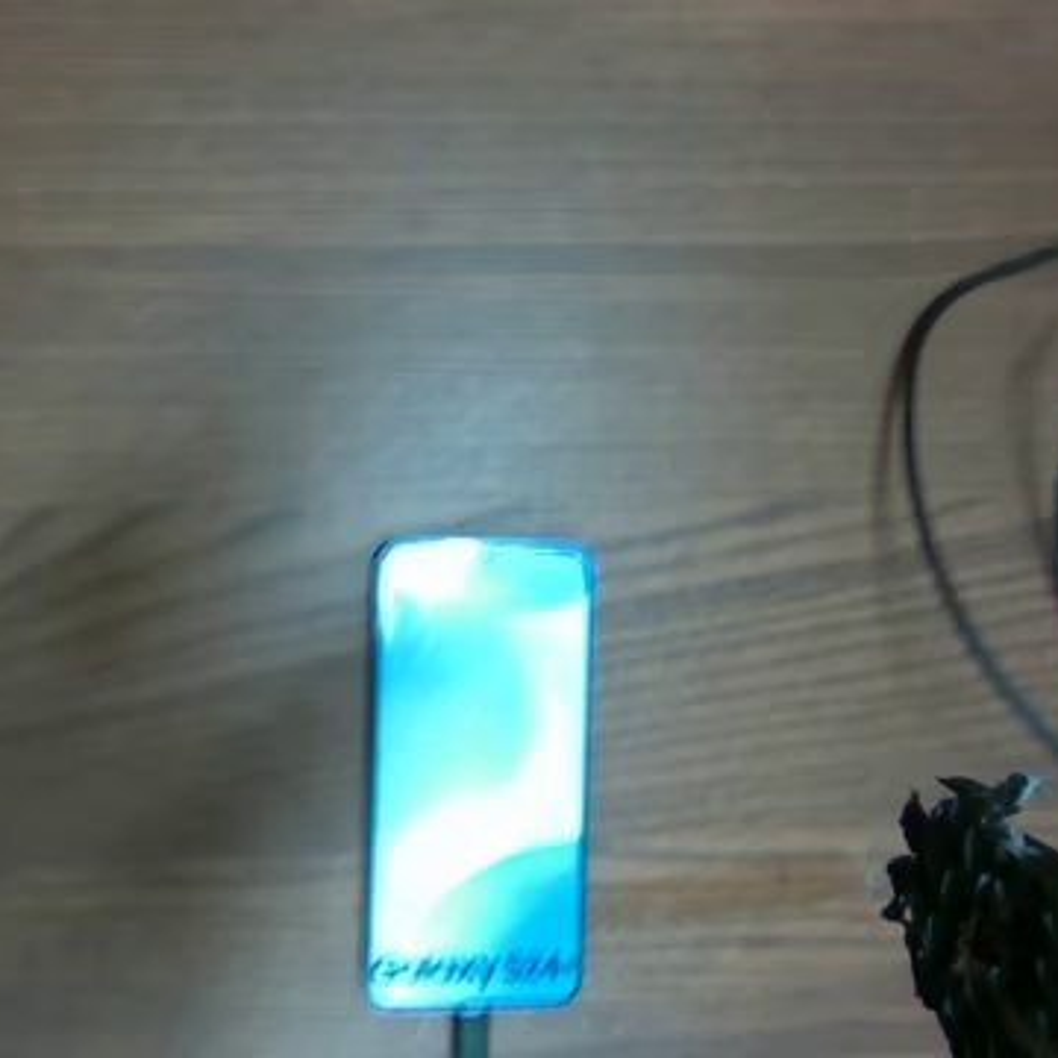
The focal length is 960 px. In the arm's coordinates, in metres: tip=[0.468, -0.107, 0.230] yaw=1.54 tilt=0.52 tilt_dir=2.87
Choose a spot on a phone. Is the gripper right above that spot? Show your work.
Phone: at (483, 601)
Going straight down, the gripper lands at: (304, 659)
Offset right in the picture ≈ 0.060 m
Offset up in the picture ≈ 0.020 m
Picture right, in the arm's axes = (cos(yaw), sin(yaw)) = (cos(1.54), sin(1.54)) = (0.031, 1.000)
Picture up, in the arm's axes = (-sin(yaw), cos(yaw)) = (-1.000, 0.031)
Move = offset right × picture right + offset up × picture up = 0.060 × (0.031, 1.000) + 0.020 × (-1.000, 0.031) = (-0.018, 0.061) m
Target = tip + move = (0.468, -0.107) + (-0.018, 0.061) = (0.450, -0.046) m
Distance to move = √((-0.018)² + 0.061²) = 0.064 m
Lined up (within 0.02 m)? 0.064 ≥ 0.02, so no
